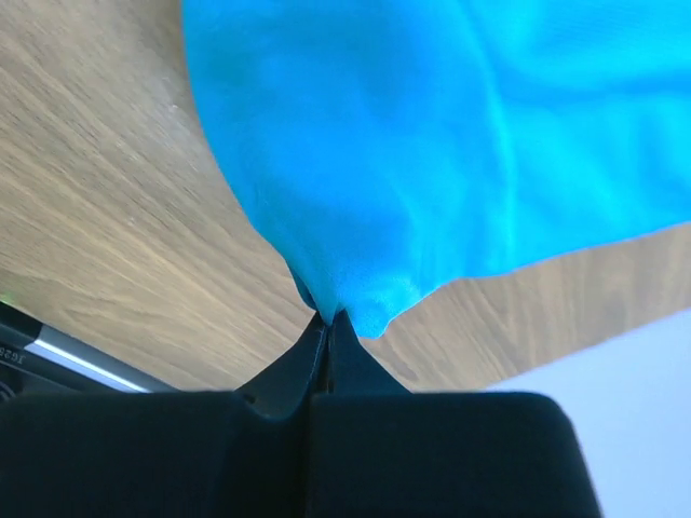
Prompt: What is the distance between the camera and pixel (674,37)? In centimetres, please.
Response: about 15.0cm

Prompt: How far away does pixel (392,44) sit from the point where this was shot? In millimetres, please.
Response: about 133mm

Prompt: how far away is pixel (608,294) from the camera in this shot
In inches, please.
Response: about 10.9in

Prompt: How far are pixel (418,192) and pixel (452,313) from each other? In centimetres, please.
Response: about 10.4cm

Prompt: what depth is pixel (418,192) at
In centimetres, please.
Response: about 17.8cm

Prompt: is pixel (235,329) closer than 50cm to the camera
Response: yes

